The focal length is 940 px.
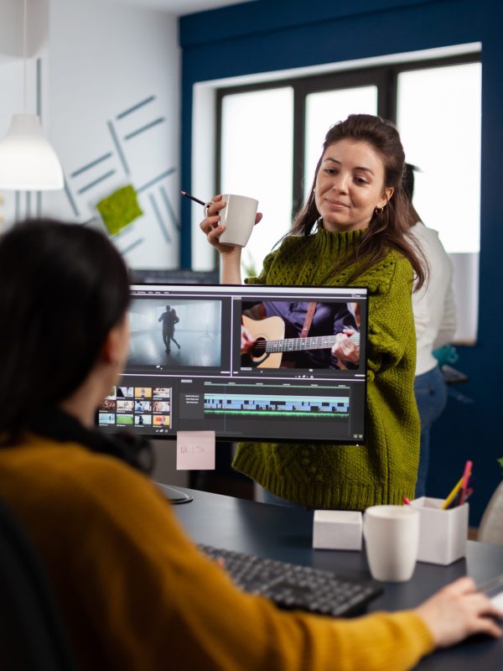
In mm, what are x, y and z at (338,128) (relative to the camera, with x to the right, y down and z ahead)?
(181, -431, 1953)

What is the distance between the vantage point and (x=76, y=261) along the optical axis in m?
0.85

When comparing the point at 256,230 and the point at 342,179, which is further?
the point at 256,230

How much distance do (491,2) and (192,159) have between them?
197cm

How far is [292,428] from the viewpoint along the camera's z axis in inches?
68.5

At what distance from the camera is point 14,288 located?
0.83m

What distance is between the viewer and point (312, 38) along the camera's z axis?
190 inches

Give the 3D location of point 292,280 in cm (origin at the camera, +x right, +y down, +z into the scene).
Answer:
(9, -11, 195)

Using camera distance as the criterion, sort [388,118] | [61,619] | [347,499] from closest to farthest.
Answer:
1. [61,619]
2. [347,499]
3. [388,118]

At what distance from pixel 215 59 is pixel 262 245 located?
1.09 meters

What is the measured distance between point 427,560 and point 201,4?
4337 mm

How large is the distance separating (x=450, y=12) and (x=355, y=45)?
1.77 feet

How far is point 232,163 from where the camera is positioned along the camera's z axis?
5469mm

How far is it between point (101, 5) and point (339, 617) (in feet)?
15.0

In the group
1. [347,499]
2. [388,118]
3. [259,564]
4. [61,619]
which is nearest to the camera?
[61,619]

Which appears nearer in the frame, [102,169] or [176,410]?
[176,410]

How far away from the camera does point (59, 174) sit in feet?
12.7

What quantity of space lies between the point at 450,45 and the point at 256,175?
4.76ft

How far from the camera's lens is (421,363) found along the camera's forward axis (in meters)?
3.10

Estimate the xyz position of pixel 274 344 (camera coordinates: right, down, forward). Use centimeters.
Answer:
(4, 2, 175)

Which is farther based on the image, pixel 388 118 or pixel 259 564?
pixel 388 118

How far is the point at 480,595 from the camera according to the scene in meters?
1.15

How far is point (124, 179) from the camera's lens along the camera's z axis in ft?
17.1
